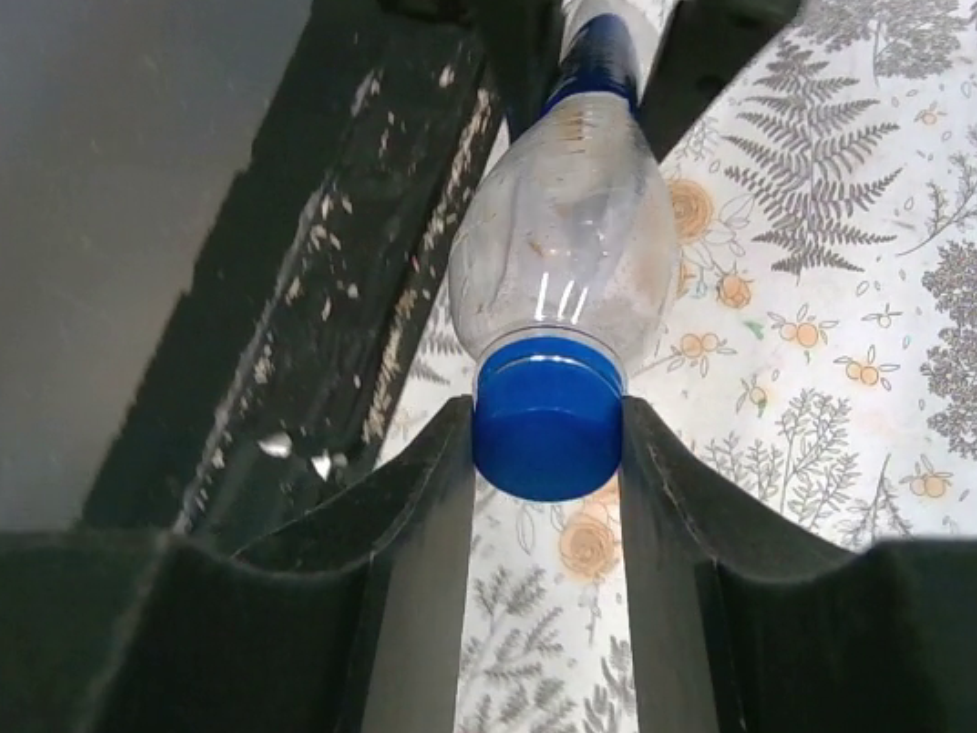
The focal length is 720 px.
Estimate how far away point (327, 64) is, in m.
0.451
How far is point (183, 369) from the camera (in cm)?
38.8
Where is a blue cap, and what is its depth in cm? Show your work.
Pixel: (549, 392)
Edge pixels: (548, 338), (548, 500)
Apparent size = 500 - 338 = 162 px
True size ≈ 3.2 cm
Depth = focal length × true size / apparent size = 720 × 3.2 / 162 = 14.2 cm
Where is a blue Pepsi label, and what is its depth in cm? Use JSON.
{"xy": [598, 64], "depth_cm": 20.7}
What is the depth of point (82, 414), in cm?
38.3
